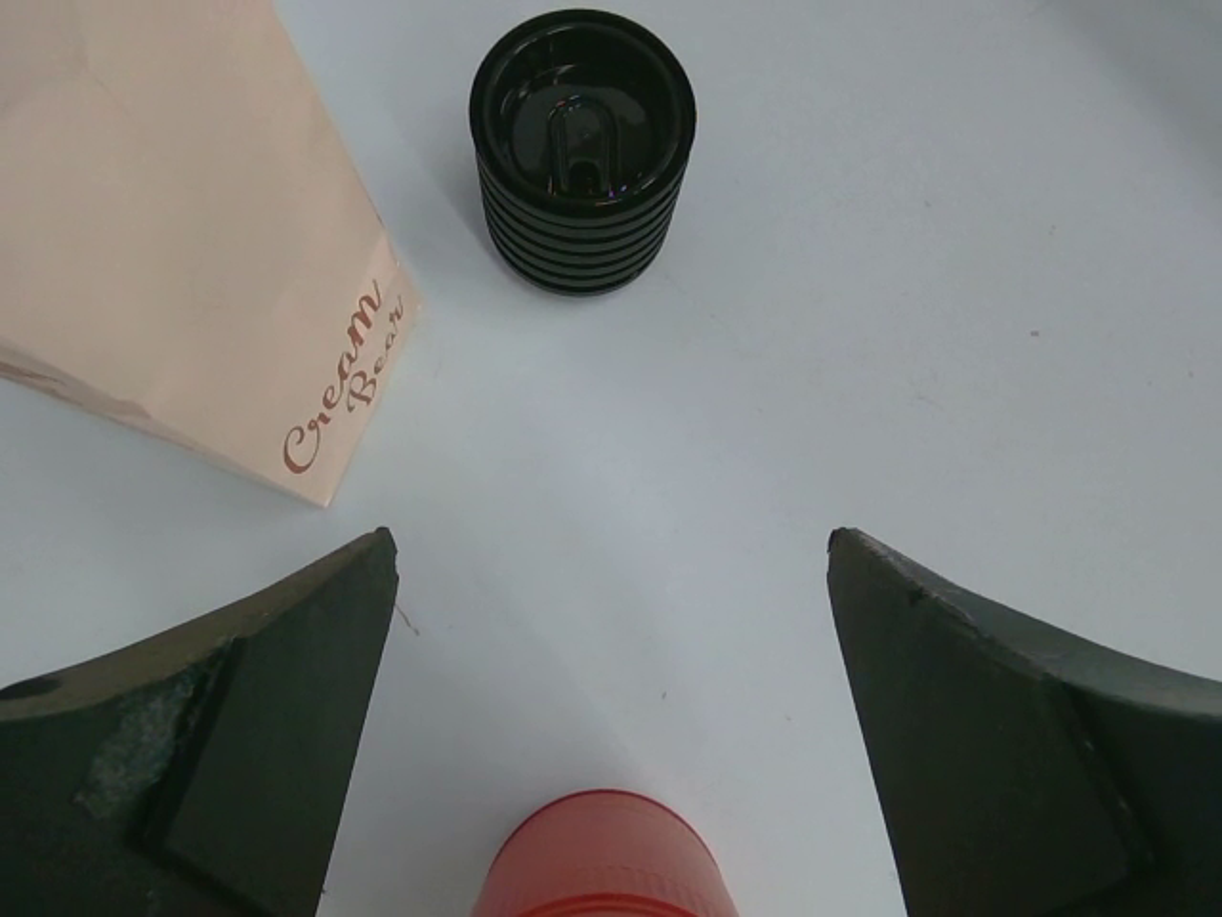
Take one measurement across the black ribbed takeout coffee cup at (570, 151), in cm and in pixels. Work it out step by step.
Real span ≈ 8.4 cm
Edge pixels: (476, 151), (688, 151)
Apparent span = 688 − 476 = 212 px
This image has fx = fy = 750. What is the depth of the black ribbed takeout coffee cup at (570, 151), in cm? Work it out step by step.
Depth = focal length × real span / apparent span = 750 × 8.4 / 212 = 29.7 cm
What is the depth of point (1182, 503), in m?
0.357
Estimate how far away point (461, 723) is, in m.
0.328
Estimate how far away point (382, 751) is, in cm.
32.4
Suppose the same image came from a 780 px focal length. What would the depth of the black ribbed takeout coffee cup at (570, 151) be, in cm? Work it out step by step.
Depth = focal length × real span / apparent span = 780 × 8.4 / 212 = 30.9 cm
